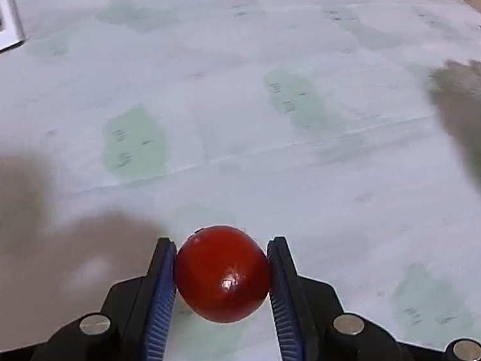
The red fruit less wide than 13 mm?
no
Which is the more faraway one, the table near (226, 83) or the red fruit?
table
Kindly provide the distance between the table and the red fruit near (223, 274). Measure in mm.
213
